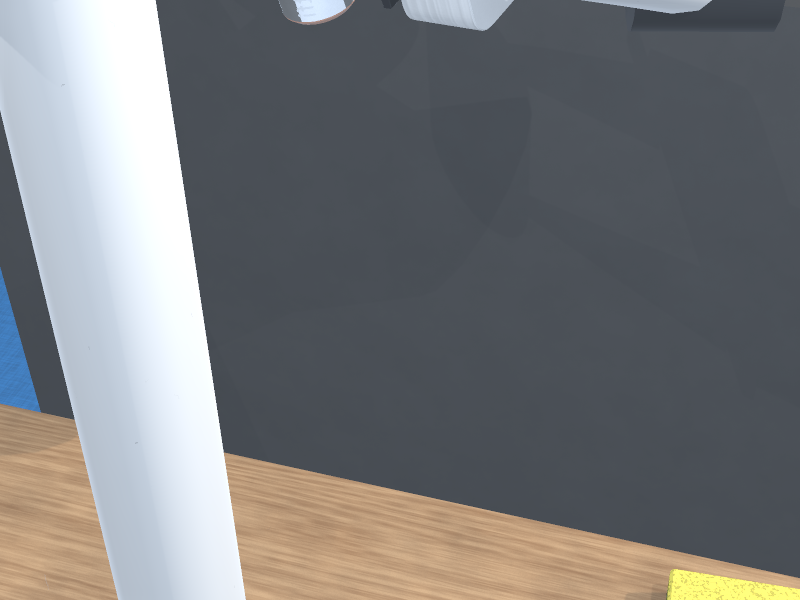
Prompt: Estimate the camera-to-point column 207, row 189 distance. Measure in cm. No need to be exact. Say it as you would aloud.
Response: one hundred thirteen centimetres

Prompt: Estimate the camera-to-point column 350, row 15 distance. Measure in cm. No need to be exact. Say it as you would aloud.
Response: ninety-eight centimetres

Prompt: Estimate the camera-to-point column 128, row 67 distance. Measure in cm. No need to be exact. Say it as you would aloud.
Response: thirty-nine centimetres

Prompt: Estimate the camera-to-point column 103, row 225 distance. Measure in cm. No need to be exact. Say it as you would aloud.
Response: forty-one centimetres

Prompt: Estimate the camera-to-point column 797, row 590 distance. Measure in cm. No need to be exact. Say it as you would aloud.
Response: seventy-six centimetres

